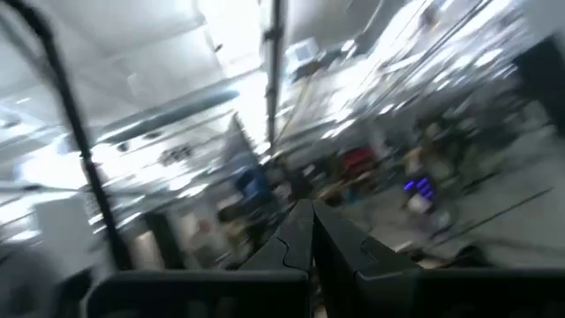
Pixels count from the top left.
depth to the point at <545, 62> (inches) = 141
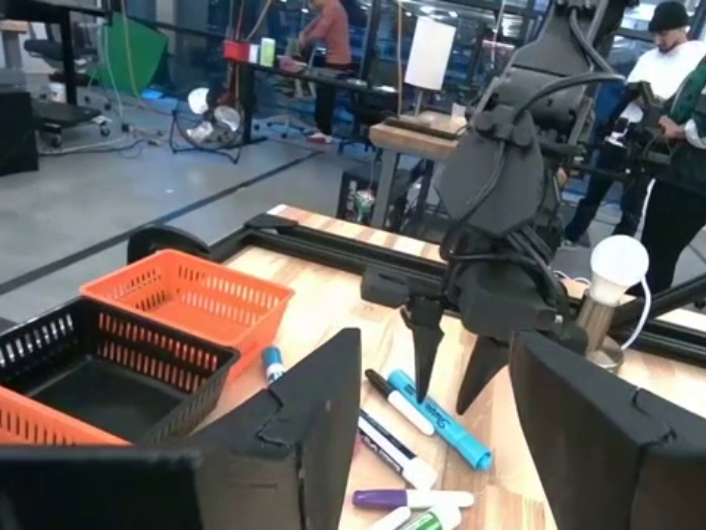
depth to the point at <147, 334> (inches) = 16
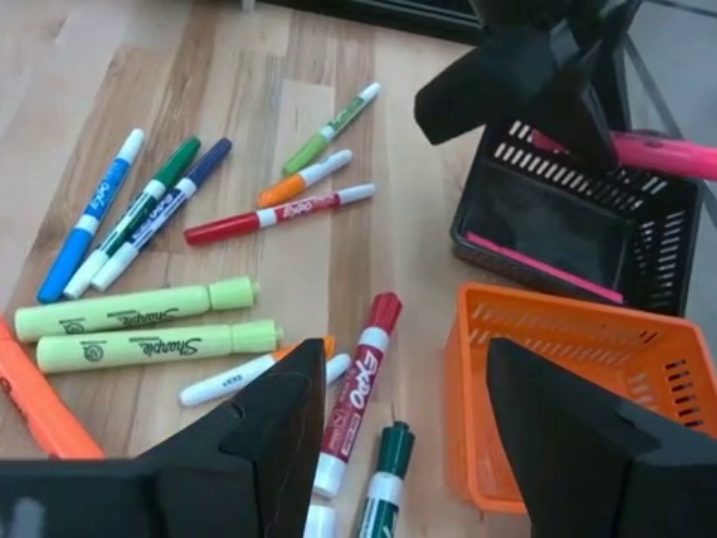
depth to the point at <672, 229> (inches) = 13
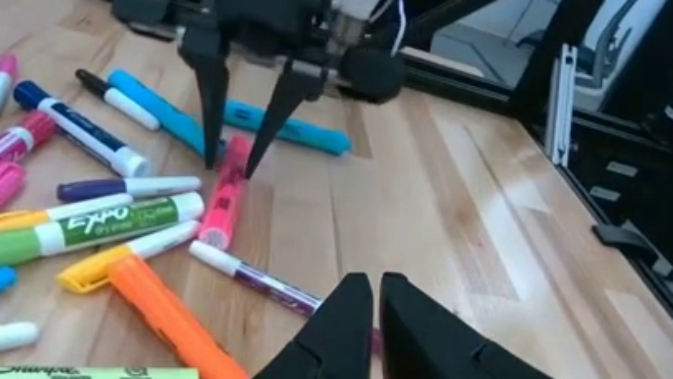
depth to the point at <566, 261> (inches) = 17
